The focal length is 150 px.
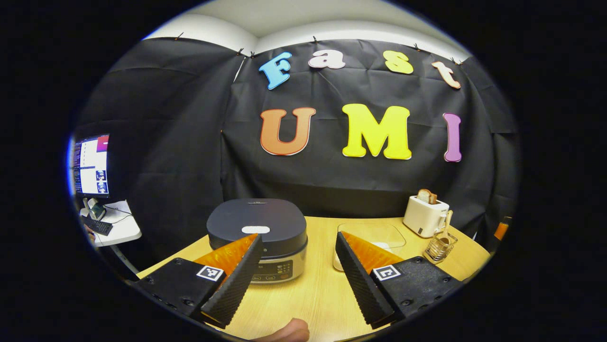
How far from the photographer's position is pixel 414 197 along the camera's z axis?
0.529 m

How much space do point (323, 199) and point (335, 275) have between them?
1.420ft

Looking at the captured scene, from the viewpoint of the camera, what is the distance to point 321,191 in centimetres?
69.3

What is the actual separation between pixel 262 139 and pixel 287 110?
0.735ft

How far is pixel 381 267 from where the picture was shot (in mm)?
64

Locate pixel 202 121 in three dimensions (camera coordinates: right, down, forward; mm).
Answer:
(-590, -337, 686)

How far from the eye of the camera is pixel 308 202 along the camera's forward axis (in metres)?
0.724

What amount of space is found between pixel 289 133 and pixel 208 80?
0.701m

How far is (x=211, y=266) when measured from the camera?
0.069 metres

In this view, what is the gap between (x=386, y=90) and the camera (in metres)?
0.556

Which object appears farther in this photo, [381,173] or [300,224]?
[381,173]

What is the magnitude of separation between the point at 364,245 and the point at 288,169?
63.5 cm

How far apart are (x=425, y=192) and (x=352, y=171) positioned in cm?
35.8

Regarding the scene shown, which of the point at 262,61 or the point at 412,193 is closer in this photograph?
the point at 412,193

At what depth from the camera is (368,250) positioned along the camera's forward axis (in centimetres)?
9.7

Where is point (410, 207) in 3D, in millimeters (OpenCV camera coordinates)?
(483, 180, 537)

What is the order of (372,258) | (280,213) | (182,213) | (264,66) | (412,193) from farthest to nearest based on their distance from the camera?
(264,66)
(182,213)
(412,193)
(280,213)
(372,258)

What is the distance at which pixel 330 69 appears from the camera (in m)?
0.639

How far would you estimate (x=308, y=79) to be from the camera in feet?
2.269

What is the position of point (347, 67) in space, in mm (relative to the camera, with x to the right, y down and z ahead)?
(244, -654, 607)

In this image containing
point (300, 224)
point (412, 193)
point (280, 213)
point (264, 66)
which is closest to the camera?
point (300, 224)

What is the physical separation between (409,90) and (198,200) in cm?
133.8

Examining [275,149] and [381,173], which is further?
[275,149]
